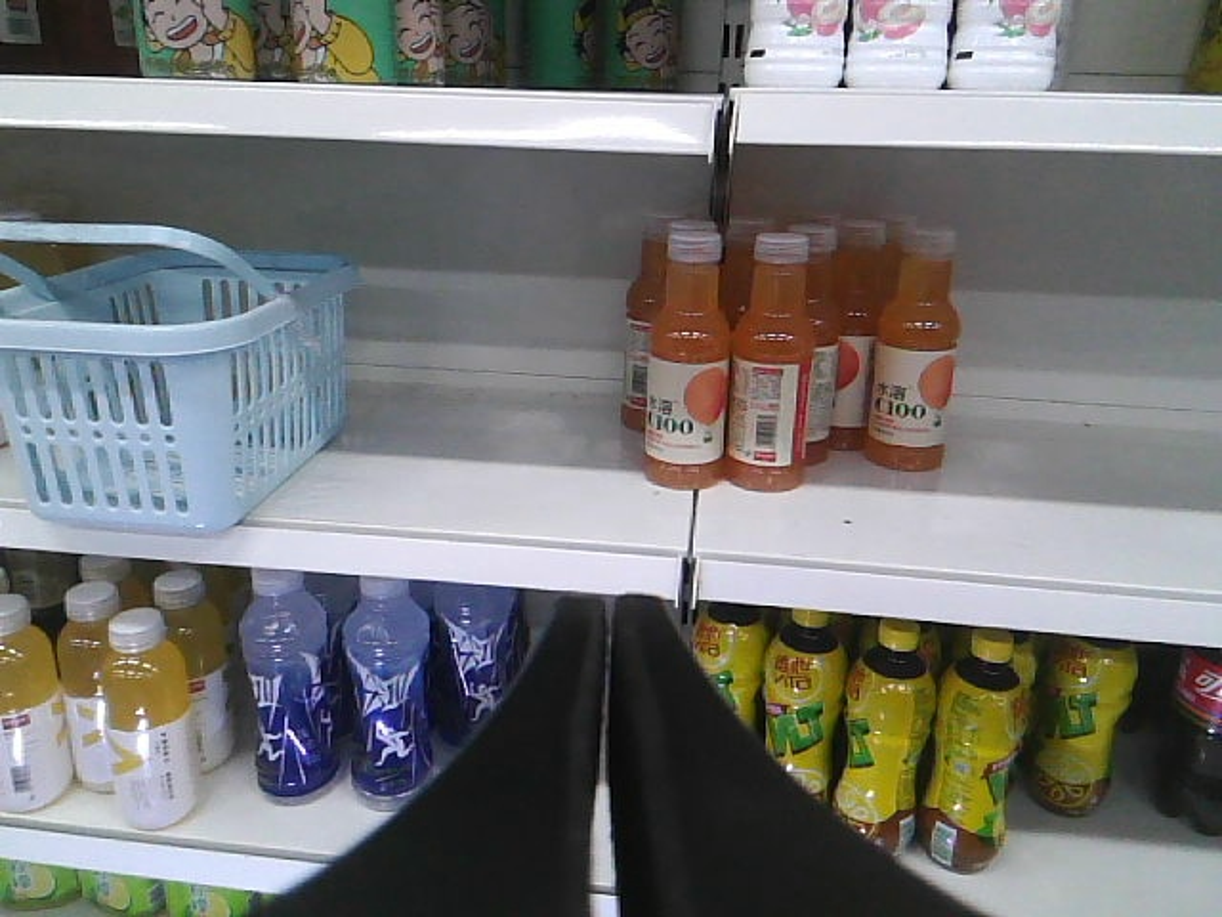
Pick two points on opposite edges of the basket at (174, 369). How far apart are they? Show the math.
Actual size ≈ 20.1 cm
Edges: (169, 529), (179, 230)
Size in the image = sqrt((179 - 169)^2 + (529 - 230)^2) = 299 px
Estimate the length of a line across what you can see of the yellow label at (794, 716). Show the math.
Actual size ≈ 5.6 cm
Edges: (766, 713), (836, 722)
Size in the image = sqrt((836 - 766)^2 + (722 - 713)^2) = 71 px
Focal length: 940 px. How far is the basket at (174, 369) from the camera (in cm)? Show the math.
Depth = focal length * actual size / size in the image = 940 * 20.1 / 299 = 63.2 cm
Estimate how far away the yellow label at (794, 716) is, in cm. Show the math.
Depth = focal length * actual size / size in the image = 940 * 5.6 / 71 = 74.1 cm
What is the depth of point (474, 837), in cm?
6.7
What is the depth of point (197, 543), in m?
0.665
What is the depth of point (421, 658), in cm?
79.4
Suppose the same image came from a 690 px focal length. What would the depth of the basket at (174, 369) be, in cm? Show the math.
Depth = focal length * actual size / size in the image = 690 * 20.1 / 299 = 46.4 cm
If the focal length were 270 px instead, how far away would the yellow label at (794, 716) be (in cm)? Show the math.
Depth = focal length * actual size / size in the image = 270 * 5.6 / 71 = 21.3 cm
